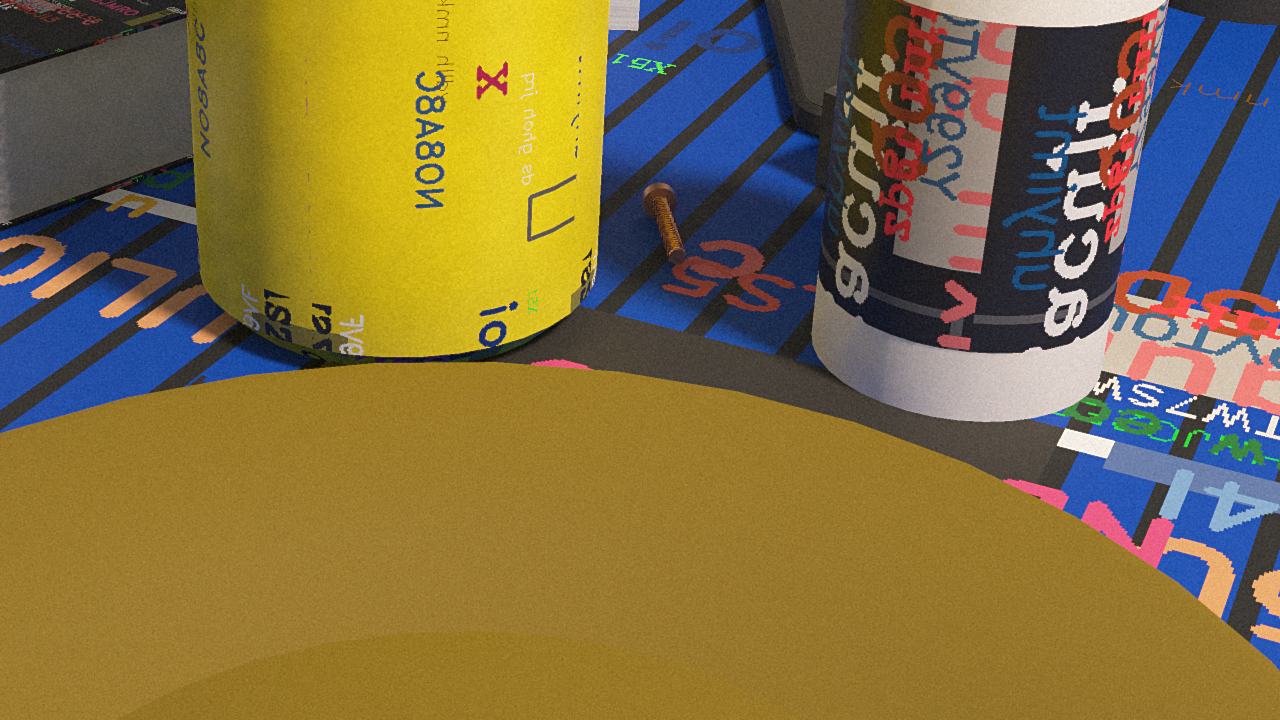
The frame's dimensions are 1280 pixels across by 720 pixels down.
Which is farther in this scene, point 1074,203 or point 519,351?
point 519,351

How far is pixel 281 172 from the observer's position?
1.307 feet

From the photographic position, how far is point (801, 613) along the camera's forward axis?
1.119 feet

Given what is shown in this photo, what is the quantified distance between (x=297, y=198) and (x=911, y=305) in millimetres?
116

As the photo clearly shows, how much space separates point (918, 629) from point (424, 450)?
8.8 centimetres

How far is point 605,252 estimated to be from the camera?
0.47 m

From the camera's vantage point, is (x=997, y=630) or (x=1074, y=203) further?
(x=1074, y=203)

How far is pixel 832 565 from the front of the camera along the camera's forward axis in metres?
0.35

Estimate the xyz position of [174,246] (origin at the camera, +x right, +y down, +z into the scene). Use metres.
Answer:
(-0.099, -0.024, 0.461)

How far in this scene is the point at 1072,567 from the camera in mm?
335

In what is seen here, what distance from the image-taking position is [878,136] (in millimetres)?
398

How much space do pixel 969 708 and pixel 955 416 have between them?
0.334ft

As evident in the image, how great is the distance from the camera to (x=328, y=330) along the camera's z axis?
1.348ft

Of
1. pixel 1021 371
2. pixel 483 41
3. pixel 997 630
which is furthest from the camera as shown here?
pixel 1021 371

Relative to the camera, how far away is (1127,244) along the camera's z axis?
488 millimetres

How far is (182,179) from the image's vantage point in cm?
49.1

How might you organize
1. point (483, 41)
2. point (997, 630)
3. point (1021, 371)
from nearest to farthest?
point (997, 630)
point (483, 41)
point (1021, 371)

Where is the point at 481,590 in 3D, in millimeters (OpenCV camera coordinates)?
(-25, 37, 347)

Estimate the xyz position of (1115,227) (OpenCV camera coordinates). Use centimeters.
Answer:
(8.9, -2.5, 40.8)

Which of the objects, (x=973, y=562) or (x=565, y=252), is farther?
(x=565, y=252)

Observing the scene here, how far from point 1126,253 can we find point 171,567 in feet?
0.78

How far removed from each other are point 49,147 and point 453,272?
114 millimetres

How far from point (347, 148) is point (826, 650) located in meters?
0.13
